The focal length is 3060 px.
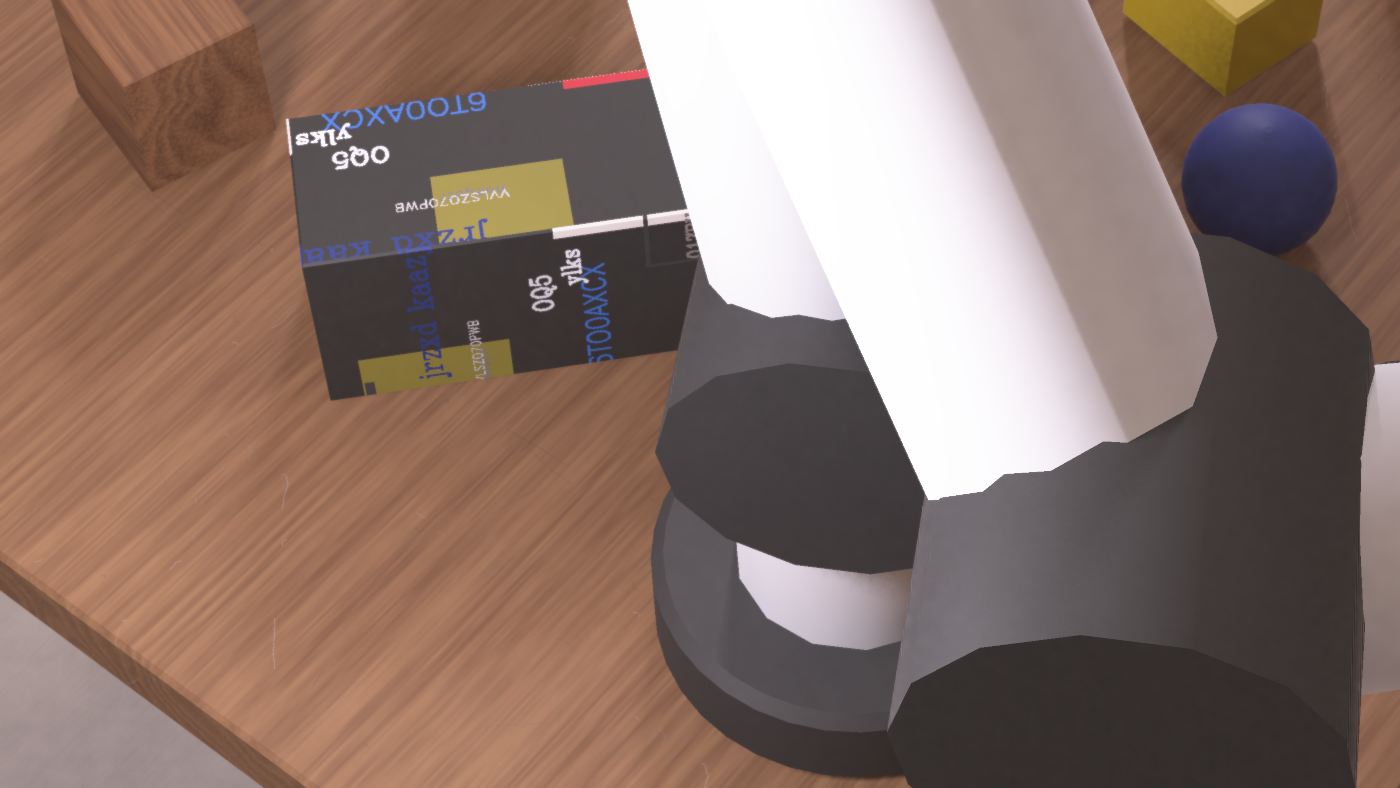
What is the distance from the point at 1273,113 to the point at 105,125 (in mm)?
411

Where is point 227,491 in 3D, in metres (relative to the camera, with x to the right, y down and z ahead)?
(-0.155, 0.032, 1.003)

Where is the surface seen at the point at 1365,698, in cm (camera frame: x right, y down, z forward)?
(20.6, 9.4, 94.4)

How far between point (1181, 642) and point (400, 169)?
1.493 ft

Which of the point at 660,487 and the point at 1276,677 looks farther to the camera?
the point at 660,487

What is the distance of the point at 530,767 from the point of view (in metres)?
0.939

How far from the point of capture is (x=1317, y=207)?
40.05 inches

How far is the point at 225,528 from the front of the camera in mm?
995

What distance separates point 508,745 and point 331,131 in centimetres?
21.1

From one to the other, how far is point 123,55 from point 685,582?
0.920 feet

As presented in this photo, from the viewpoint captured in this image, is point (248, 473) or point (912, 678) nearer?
point (912, 678)

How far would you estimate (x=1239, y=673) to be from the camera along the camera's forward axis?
59.6cm

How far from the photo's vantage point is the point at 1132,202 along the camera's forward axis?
628 mm

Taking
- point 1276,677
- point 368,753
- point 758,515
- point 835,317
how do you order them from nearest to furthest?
point 1276,677, point 835,317, point 758,515, point 368,753

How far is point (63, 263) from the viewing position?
3.488 ft

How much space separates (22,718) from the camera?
1822 mm

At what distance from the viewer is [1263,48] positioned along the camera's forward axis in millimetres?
1085
